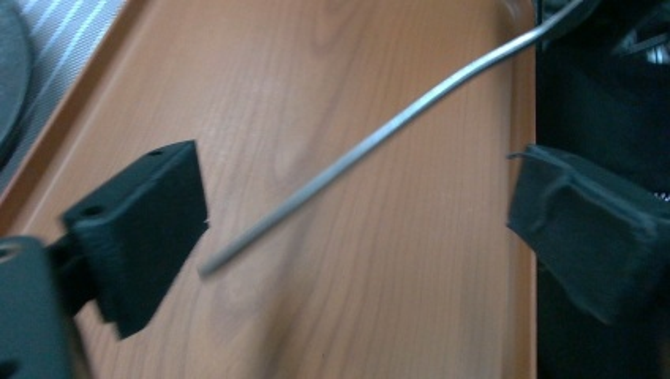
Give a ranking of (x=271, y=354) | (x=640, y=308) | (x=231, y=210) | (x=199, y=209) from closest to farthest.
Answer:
1. (x=640, y=308)
2. (x=199, y=209)
3. (x=271, y=354)
4. (x=231, y=210)

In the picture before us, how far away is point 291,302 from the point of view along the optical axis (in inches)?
6.57

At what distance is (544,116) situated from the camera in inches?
8.83

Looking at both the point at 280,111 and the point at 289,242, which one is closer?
the point at 289,242

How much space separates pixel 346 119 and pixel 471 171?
81 mm

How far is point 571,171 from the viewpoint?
7.2 centimetres

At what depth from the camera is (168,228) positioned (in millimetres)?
74

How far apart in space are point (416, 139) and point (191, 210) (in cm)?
15.6

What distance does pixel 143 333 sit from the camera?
156mm

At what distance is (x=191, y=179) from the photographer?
8.0 centimetres

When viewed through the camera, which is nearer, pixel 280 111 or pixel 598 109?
pixel 280 111

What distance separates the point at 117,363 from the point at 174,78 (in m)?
0.155

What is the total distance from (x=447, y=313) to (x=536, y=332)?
50 millimetres

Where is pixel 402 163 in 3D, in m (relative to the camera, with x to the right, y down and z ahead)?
(0.040, -0.015, 0.201)

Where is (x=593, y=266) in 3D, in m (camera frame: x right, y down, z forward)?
(0.051, 0.015, 0.067)

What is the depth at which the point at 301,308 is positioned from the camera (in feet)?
0.546

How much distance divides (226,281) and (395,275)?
3.35 inches

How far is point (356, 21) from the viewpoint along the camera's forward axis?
0.238m

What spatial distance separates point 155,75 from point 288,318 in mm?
162

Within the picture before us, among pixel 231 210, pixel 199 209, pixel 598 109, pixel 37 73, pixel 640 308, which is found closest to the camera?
pixel 640 308

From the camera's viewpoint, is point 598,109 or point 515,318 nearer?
point 515,318

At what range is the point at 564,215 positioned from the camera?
73 millimetres

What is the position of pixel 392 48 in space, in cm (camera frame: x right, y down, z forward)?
(4.0, -9.6, 23.2)
